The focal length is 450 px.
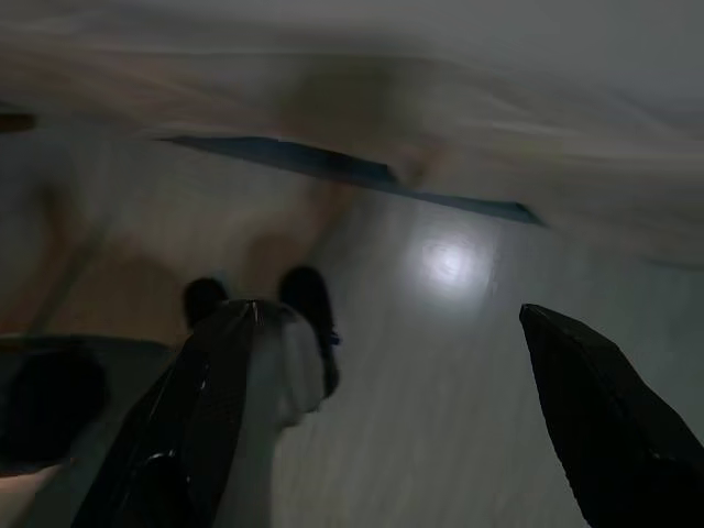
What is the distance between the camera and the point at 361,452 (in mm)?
699

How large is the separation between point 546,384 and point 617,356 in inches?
0.79

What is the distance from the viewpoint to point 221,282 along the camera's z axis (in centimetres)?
68.4

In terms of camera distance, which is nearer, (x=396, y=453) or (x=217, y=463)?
(x=217, y=463)

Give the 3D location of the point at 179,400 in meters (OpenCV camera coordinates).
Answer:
(-0.029, 0.024, 0.074)

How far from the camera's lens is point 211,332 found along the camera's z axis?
9.1 centimetres

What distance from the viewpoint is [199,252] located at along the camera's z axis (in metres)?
0.688

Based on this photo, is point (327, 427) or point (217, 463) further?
point (327, 427)

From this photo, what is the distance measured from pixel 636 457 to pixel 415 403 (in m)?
0.656

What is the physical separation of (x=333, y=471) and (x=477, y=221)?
0.449 metres

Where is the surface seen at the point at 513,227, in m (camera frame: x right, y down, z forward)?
(0.242, -0.048, 0.666)

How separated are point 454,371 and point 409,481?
7.46 inches

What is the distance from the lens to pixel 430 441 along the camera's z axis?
691 millimetres

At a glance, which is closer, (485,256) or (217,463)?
(217,463)

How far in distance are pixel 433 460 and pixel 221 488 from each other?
0.687 meters

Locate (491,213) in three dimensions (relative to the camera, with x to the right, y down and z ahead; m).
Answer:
(0.210, -0.068, 0.668)

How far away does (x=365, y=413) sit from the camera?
2.276 ft

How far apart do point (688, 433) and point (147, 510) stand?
0.082 metres

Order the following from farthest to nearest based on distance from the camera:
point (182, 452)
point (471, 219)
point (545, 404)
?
point (471, 219)
point (545, 404)
point (182, 452)

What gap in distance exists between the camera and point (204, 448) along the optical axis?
0.245 ft

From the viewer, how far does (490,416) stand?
68.1 centimetres

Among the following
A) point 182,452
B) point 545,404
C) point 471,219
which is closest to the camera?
point 182,452

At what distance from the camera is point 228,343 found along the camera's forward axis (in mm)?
91
